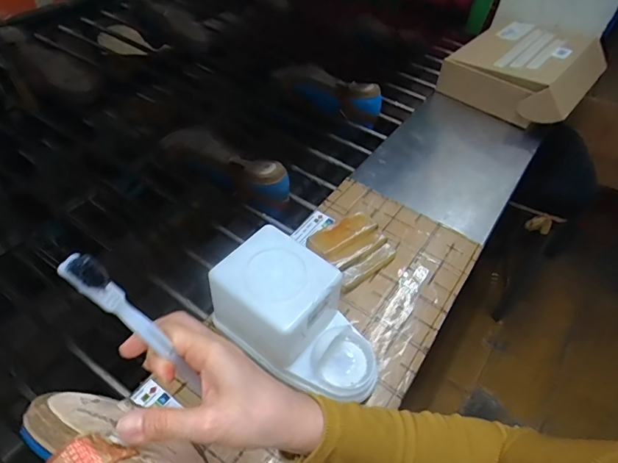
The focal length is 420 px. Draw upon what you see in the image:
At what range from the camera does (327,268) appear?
440 mm

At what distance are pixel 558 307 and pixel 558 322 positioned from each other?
0.063 meters

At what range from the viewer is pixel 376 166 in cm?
73.1

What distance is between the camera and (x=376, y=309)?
53.1 centimetres

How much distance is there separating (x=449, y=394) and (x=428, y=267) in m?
0.855

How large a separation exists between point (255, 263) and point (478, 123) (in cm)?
65.8

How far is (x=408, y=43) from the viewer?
1.080m

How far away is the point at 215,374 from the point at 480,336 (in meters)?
1.355

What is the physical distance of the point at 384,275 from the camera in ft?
1.863

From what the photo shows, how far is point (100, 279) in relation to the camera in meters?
0.226

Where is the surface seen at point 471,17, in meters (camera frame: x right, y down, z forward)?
(0.460, -0.608, 1.196)

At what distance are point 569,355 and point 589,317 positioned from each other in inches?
8.66

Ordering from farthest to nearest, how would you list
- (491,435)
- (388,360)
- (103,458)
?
(388,360)
(491,435)
(103,458)

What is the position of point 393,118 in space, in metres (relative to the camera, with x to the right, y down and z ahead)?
(0.179, -0.239, 0.895)

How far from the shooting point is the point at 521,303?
154.9 centimetres

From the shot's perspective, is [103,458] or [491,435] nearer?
[103,458]

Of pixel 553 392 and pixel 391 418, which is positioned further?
pixel 553 392

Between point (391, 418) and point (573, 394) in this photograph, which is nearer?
point (391, 418)

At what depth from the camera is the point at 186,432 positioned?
25.2cm

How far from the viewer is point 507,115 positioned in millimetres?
845

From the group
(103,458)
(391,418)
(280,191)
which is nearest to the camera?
(103,458)

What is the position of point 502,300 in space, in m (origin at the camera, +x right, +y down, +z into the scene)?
(0.701, 0.250, 1.532)

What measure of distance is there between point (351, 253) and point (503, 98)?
50.6 centimetres
